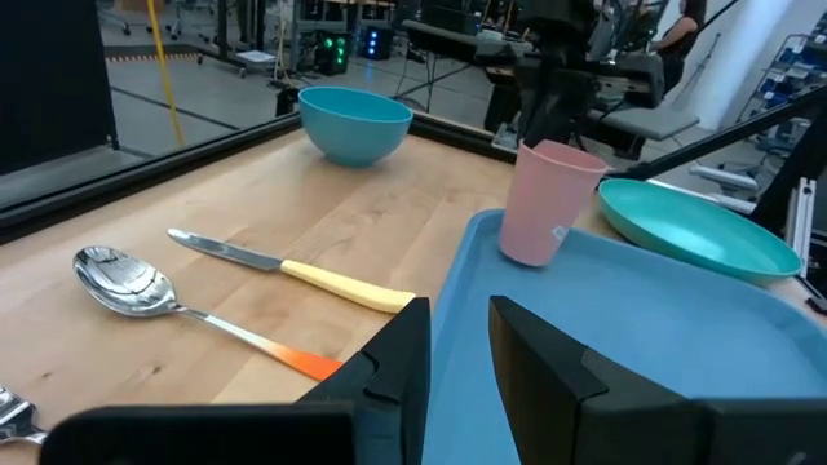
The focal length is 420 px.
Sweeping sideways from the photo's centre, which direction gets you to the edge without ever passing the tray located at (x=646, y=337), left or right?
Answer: left
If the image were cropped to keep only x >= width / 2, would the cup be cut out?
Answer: no
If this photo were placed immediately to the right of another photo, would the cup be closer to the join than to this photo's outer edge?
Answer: no
